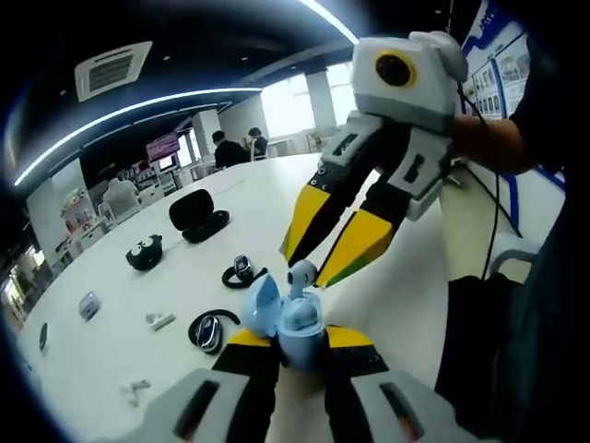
Estimate the camera's range to the open blue earbud case located at column 288, row 318. Round it. Spell it out.
Eight centimetres.
For this photo, is pixel column 325, row 127 or pixel column 205, row 322 closer to the camera?
Pixel column 205, row 322.
Of pixel column 323, row 97 and pixel column 339, row 239, which has the smaller depth?
Pixel column 339, row 239.
How far from the camera would you say pixel column 241, row 366 is? Round it. Spell it out.
Six centimetres.
Let me know the depth of pixel column 206, row 182. Round it. Spell it out.
Eighty-three centimetres.
distance from camera to pixel column 226, row 119? Round it. Spell it out.
Five hundred thirty-six centimetres.
How far do you reckon pixel column 226, row 119 is from the open blue earbud case located at column 288, row 318? Round it. Spell it out.
Six hundred ninety-six centimetres.
Can you estimate how far pixel column 206, row 182 is from pixel column 323, row 97? Round it. Spell it out.
Four hundred thirty-two centimetres.
